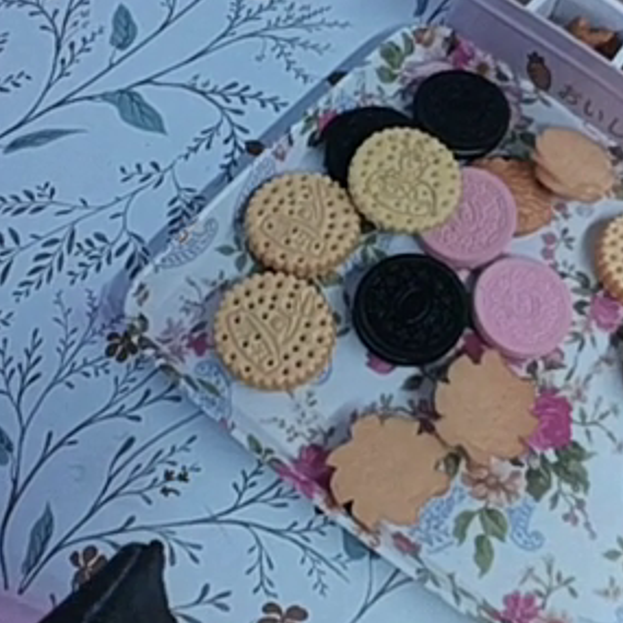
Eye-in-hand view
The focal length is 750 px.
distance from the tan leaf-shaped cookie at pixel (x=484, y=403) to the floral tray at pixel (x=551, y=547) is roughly 0.07 m
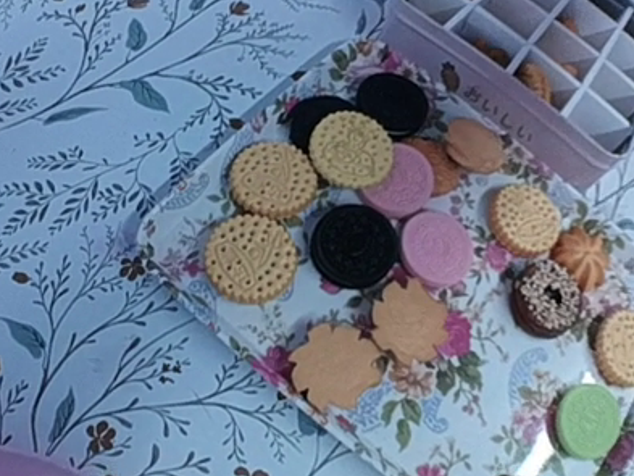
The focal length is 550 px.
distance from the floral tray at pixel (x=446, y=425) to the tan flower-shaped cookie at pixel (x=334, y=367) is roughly 0.07 m
